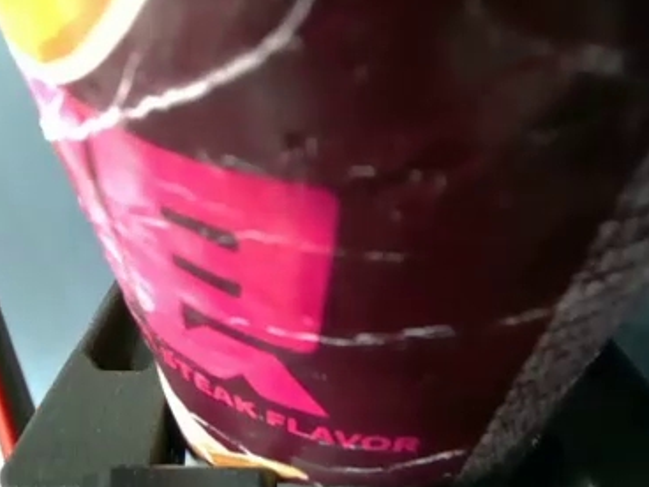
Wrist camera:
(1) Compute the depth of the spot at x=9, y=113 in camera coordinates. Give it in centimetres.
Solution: 26cm.
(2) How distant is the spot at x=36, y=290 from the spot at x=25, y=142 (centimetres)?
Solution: 8cm.
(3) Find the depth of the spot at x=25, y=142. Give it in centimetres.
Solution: 25cm.
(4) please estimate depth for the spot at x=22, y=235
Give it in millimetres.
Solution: 224mm.
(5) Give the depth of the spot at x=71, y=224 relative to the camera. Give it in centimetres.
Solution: 22cm.
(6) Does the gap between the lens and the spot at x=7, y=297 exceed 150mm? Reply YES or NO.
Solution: YES.
